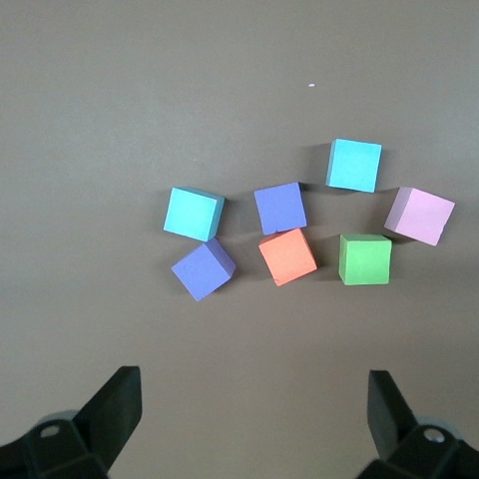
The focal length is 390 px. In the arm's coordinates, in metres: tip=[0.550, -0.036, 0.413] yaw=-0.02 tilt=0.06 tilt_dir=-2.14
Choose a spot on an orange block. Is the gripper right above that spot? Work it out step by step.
Orange block: at (286, 251)
Going straight down, the gripper lands at: (280, 253)
Gap right in the image ≈ 0.009 m
Gap up in the image ≈ 0.001 m
Image right, in the arm's axes = (cos(yaw), sin(yaw)) = (cos(-0.02), sin(-0.02)) = (1.000, -0.020)
Image up, in the arm's axes = (-sin(yaw), cos(yaw)) = (0.020, 1.000)
Move = gap right × image right + gap up × image up = 0.009 × (1.000, -0.020) + 0.001 × (0.020, 1.000) = (0.009, 0.001) m
Target = tip + move = (0.550, -0.036) + (0.009, 0.001) = (0.559, -0.035) m
Length of the move = √(0.009² + 0.001²) = 0.009 m
Lined up (within 0.02 m)? 0.009 < 0.02, so yes
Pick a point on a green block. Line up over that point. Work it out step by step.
Green block: at (366, 253)
Going straight down, the gripper lands at: (280, 253)
Gap right in the image ≈ 0.116 m
Gap up in the image ≈ -0.003 m
Image right, in the arm's axes = (cos(yaw), sin(yaw)) = (cos(-0.02), sin(-0.02)) = (1.000, -0.020)
Image up, in the arm's axes = (-sin(yaw), cos(yaw)) = (0.020, 1.000)
Move = gap right × image right + gap up × image up = 0.116 × (1.000, -0.020) + (-0.003) × (0.020, 1.000) = (0.116, -0.005) m
Target = tip + move = (0.550, -0.036) + (0.116, -0.005) = (0.666, -0.041) m
Length of the move = √(0.116² + (-0.005)²) = 0.116 m
Lined up to begin with (within 0.02 m)? 0.116 ≥ 0.02, so no
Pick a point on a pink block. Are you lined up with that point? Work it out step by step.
Pink block: at (419, 215)
Going straight down, the gripper lands at: (280, 253)
Gap right in the image ≈ 0.185 m
Gap up in the image ≈ 0.048 m
Image right, in the arm's axes = (cos(yaw), sin(yaw)) = (cos(-0.02), sin(-0.02)) = (1.000, -0.020)
Image up, in the arm's axes = (-sin(yaw), cos(yaw)) = (0.020, 1.000)
Move = gap right × image right + gap up × image up = 0.185 × (1.000, -0.020) + 0.048 × (0.020, 1.000) = (0.186, 0.044) m
Target = tip + move = (0.550, -0.036) + (0.186, 0.044) = (0.736, 0.008) m
Length of the move = √(0.186² + 0.044²) = 0.191 m
Lined up (within 0.02 m)? 0.191 ≥ 0.02, so no
